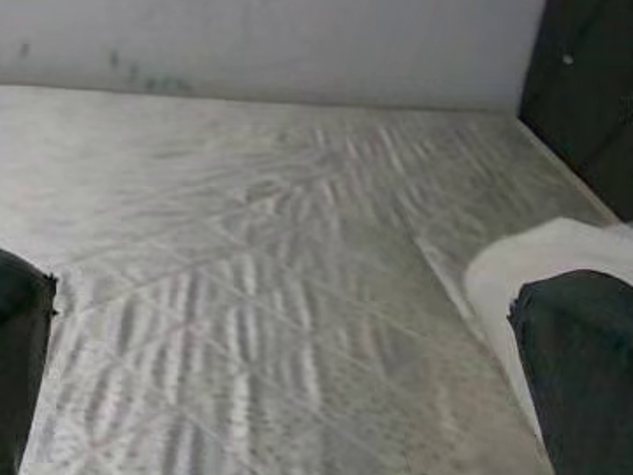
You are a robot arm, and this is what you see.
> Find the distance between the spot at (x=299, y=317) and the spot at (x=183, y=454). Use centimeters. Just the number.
24.6
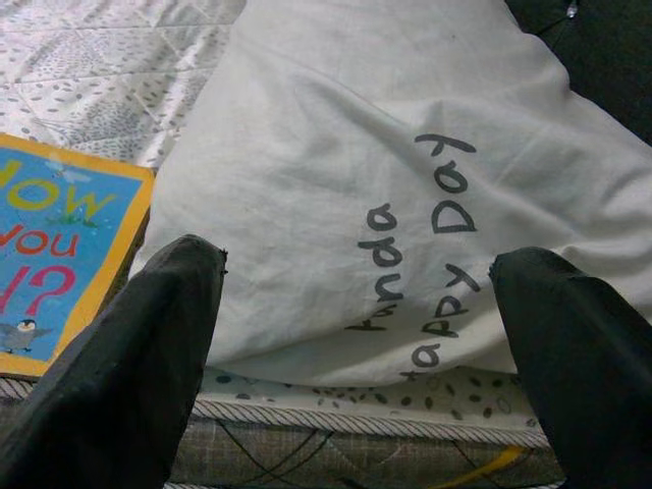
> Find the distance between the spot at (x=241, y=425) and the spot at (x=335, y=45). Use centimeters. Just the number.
24.2
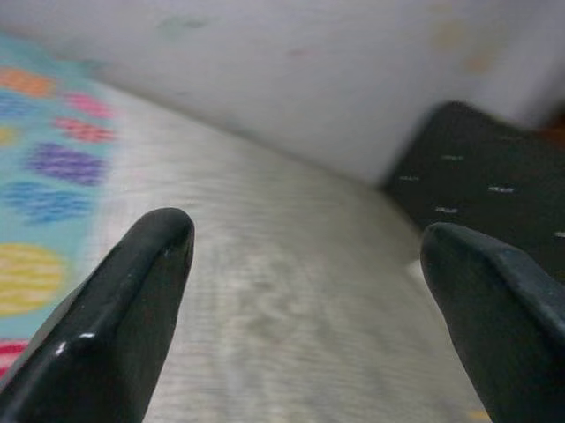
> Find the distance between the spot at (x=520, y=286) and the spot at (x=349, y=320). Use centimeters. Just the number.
73.9
